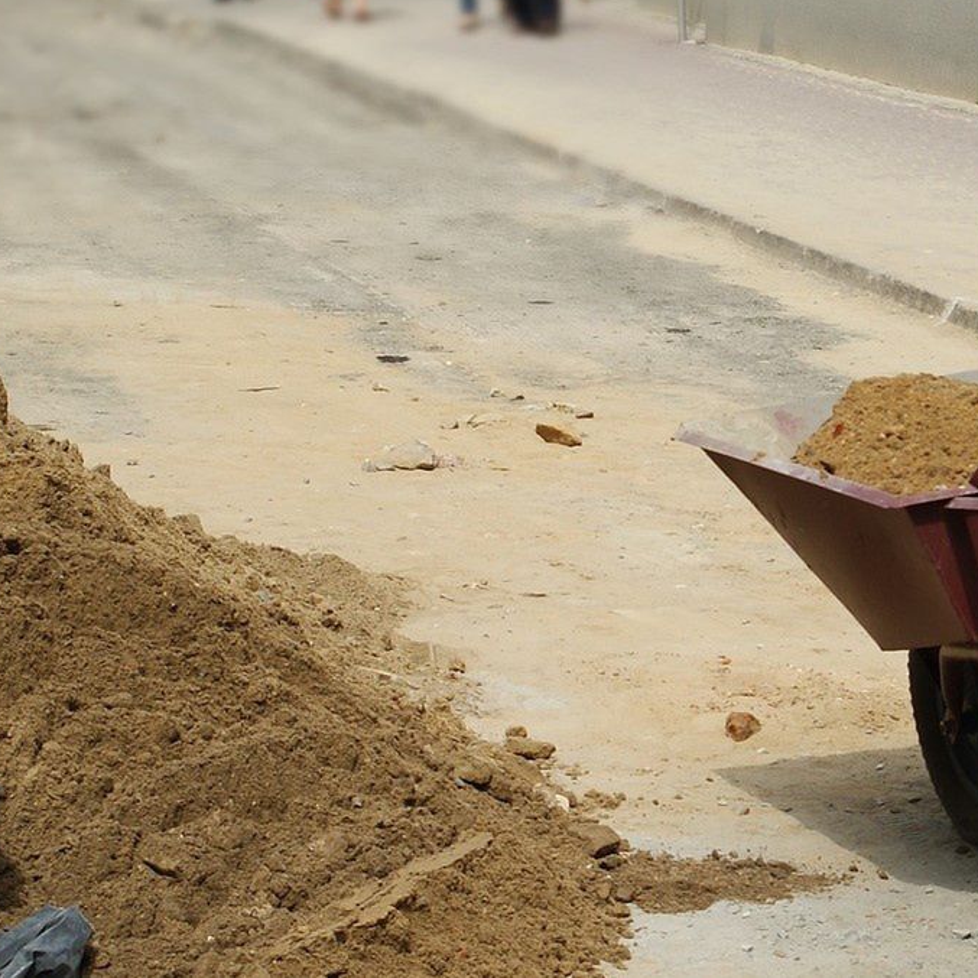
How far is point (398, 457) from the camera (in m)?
7.742
